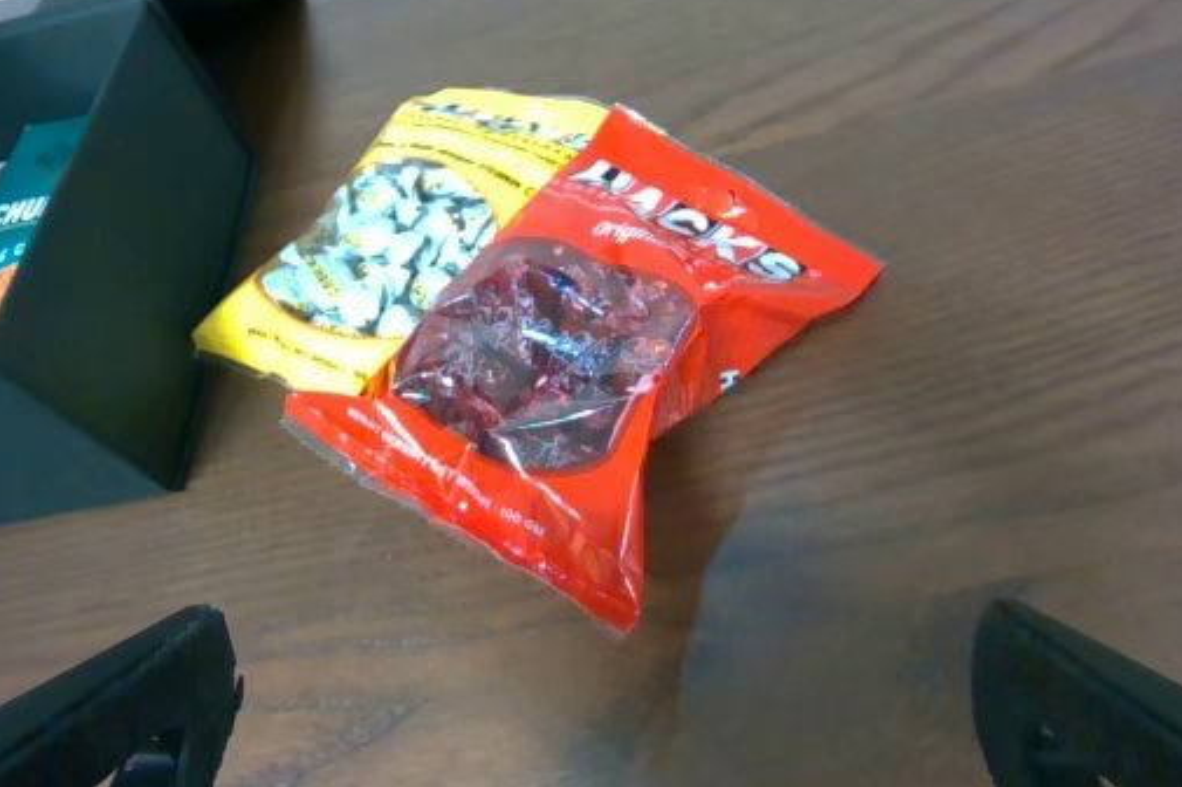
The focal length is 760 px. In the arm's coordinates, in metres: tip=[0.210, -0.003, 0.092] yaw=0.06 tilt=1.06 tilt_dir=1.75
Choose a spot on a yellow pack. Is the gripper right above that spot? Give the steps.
Yellow pack: at (469, 151)
Going straight down, the gripper lands at: (677, 784)
Gap right in the image ≈ -0.063 m
Gap up in the image ≈ 0.210 m
Image right, in the arm's axes = (cos(yaw), sin(yaw)) = (cos(0.06), sin(0.06)) = (0.998, 0.060)
Image up, in the arm's axes = (-sin(yaw), cos(yaw)) = (-0.060, 0.998)
Move = gap right * image right + gap up * image up = -0.063 * (0.998, 0.060) + 0.210 * (-0.060, 0.998) = (-0.075, 0.206) m
Target = tip + move = (0.210, -0.003) + (-0.075, 0.206) = (0.135, 0.203) m
Length of the move = sqrt((-0.075)^2 + 0.206^2) = 0.219 m
Lined up (within 0.02 m)? 0.219 >= 0.02, so no
